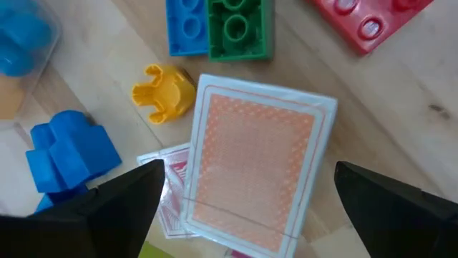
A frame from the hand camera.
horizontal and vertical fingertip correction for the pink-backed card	left: 0.000 m, up: 0.002 m
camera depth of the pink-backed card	0.116 m
